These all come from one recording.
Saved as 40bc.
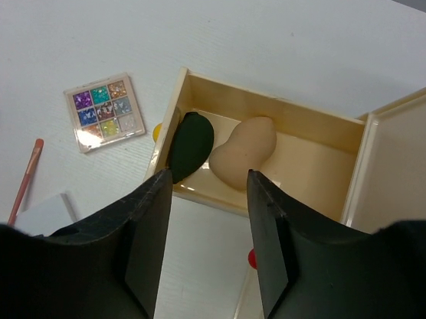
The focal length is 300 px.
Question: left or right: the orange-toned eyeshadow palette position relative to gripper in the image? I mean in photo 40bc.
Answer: left

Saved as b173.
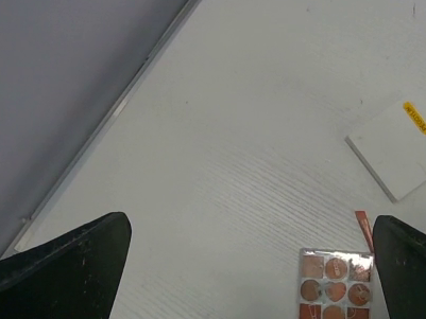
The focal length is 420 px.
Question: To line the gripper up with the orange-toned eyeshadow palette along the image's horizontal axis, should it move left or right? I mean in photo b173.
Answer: right

